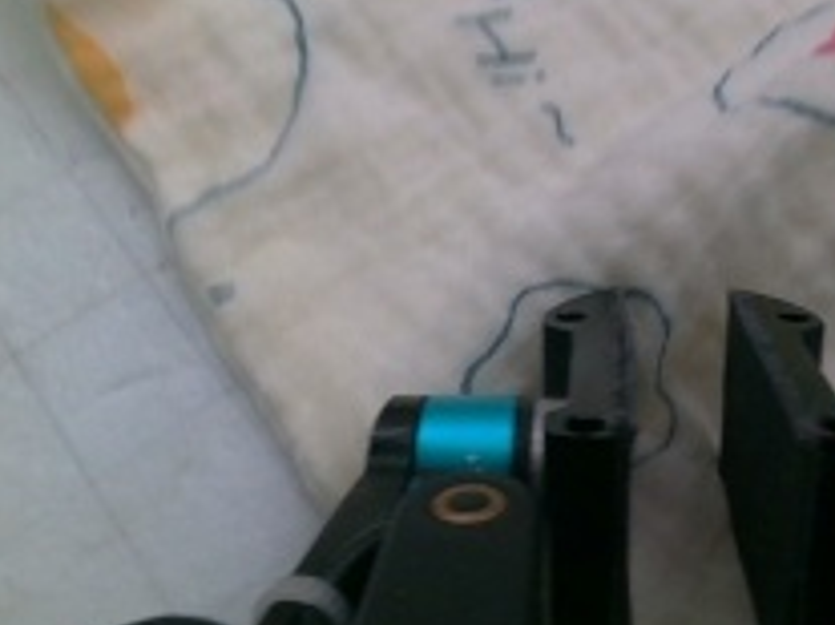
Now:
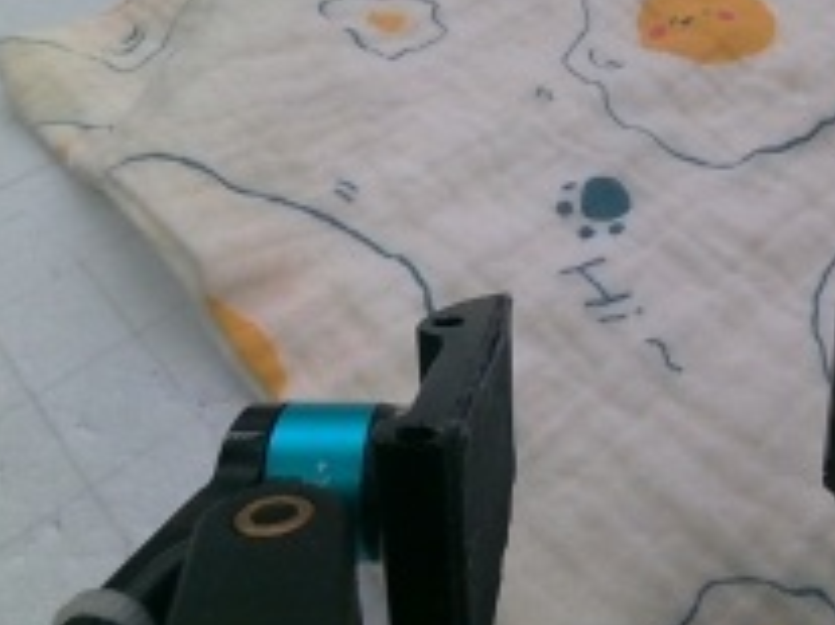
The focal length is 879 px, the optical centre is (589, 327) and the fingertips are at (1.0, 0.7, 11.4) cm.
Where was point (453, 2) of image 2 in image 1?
out of view
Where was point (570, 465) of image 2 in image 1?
[433, 230]
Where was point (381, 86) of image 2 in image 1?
out of view
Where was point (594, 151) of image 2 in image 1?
out of view
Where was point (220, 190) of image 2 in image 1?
out of view
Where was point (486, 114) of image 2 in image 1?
out of view
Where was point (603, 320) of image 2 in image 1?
[497, 82]
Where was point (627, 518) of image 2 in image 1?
[485, 287]
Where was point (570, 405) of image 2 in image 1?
[444, 167]
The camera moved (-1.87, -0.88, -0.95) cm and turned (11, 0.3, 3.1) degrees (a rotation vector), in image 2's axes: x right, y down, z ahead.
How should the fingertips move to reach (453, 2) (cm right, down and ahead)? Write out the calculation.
Same point in image 1: out of view, so can't triangulate
Depth ≈ 21.9 cm
Right of the camera = (x − centre x) × depth ÷ focal length = (453 − 589) × 21.9 ÷ 879 = -3.4 cm
Down from the camera = (y − centre y) × depth ÷ focal length = (2 − 327) × 21.9 ÷ 879 = -8.1 cm
From the fingertips = (right, down, depth) − fingertips = (-3.4, -8.1, 21.9) − (1.0, 0.7, 11.4) = (-4.4, -8.8, 10.5) cm
Is that point where the fingertips would close? no
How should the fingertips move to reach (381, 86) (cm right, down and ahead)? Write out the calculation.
Same point in image 1: out of view, so can't triangulate
Depth ≈ 19.9 cm
Right of the camera = (x − centre x) × depth ÷ focal length = (381 − 589) × 19.9 ÷ 879 = -4.7 cm
Down from the camera = (y − centre y) × depth ÷ focal length = (86 − 327) × 19.9 ÷ 879 = -5.5 cm
From the fingertips = (right, down, depth) − fingertips = (-4.7, -5.5, 19.9) − (1.0, 0.7, 11.4) = (-5.7, -6.2, 8.5) cm
Is that point where the fingertips would close? no
